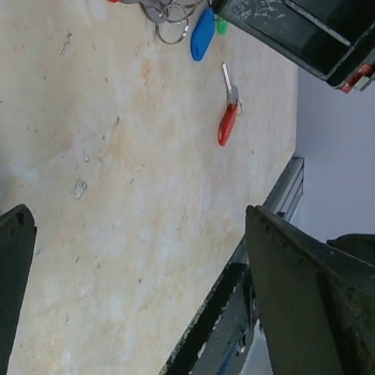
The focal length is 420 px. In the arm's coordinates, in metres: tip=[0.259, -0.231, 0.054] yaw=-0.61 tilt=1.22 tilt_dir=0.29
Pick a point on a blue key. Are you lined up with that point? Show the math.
Blue key: pixel (203, 33)
Spot straight below the gripper: (44, 207)
Gap right in the picture ≈ 0.157 m
Gap up in the picture ≈ 0.106 m
Picture right, in the arm's axes = (cos(yaw), sin(yaw)) = (cos(-0.61), sin(-0.61)) = (0.820, -0.573)
Picture up, in the arm's axes = (-sin(yaw), cos(yaw)) = (0.573, 0.820)
Move = gap right × picture right + gap up × picture up = 0.157 × (0.820, -0.573) + 0.106 × (0.573, 0.820) = (0.189, -0.003) m
New position = tip + move = (0.259, -0.231) + (0.189, -0.003) = (0.448, -0.234) m
Distance to move = √(0.189² + (-0.003)²) = 0.189 m
Lined up (within 0.02 m)? 0.189 ≥ 0.02, so no
